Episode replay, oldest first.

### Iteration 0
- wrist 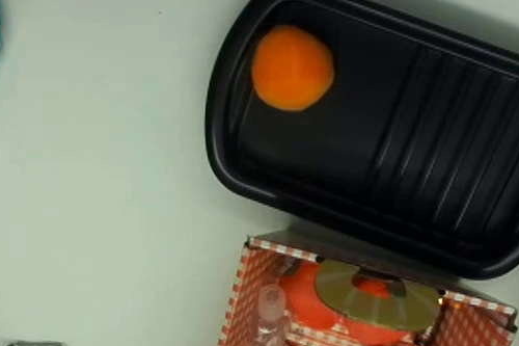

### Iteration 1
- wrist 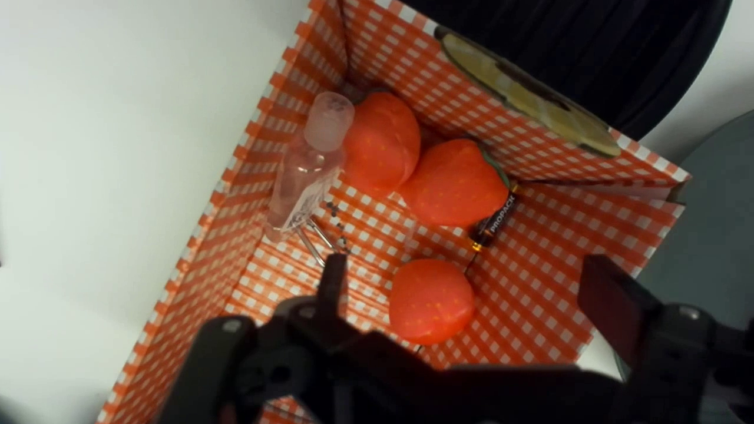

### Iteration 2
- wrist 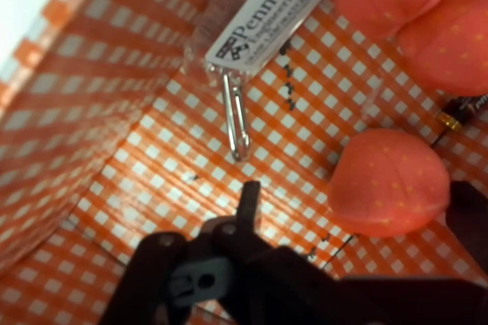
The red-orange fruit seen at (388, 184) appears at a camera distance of 14.6 cm.
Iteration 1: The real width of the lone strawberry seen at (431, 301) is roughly 4.9 cm.
